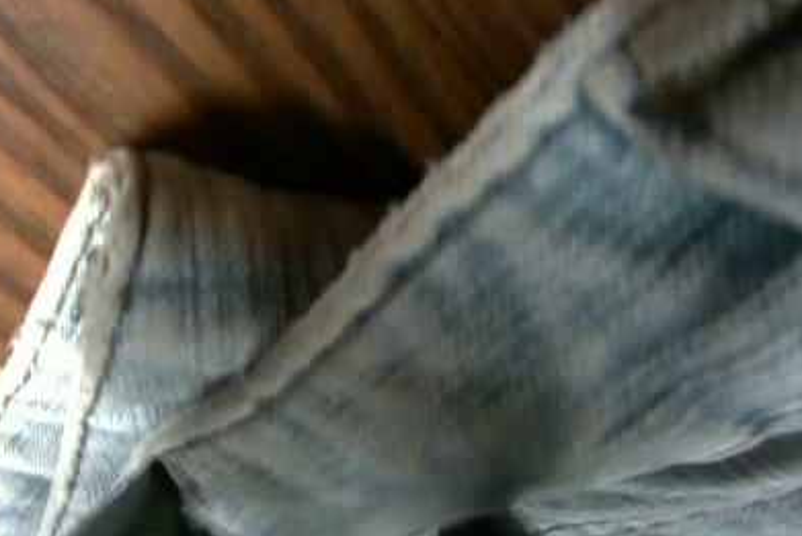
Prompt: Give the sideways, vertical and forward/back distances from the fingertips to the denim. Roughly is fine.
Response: 34mm to the right, 33mm up, 12mm back

